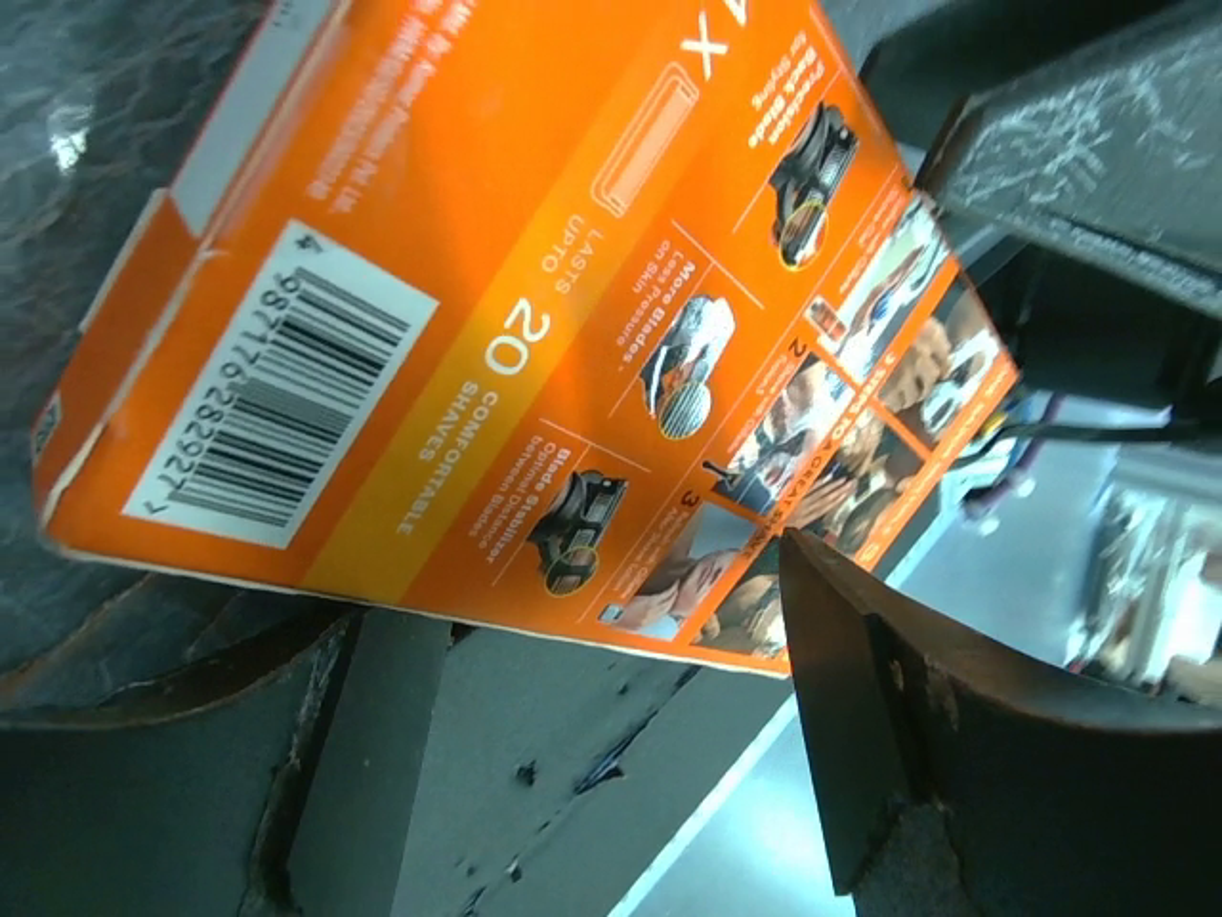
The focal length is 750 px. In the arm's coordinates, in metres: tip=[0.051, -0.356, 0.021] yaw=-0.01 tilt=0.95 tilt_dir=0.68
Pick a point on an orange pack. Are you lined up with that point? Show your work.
Orange pack: at (506, 306)
Where the gripper would land, going straight down: (613, 555)
Gap right in the picture: about -0.039 m
Gap up in the picture: about 0.055 m
Picture right, in the arm's axes = (cos(yaw), sin(yaw)) = (cos(-0.01), sin(-0.01)) = (1.000, -0.010)
Picture up, in the arm's axes = (-sin(yaw), cos(yaw)) = (0.010, 1.000)
Move = gap right * picture right + gap up * picture up = -0.039 * (1.000, -0.010) + 0.055 * (0.010, 1.000) = (-0.038, 0.055) m
New position = tip + move = (0.051, -0.356) + (-0.038, 0.055) = (0.013, -0.301) m
Distance to move = sqrt((-0.038)^2 + 0.055^2) = 0.067 m
Lined up (within 0.02 m)? 0.067 >= 0.02, so no
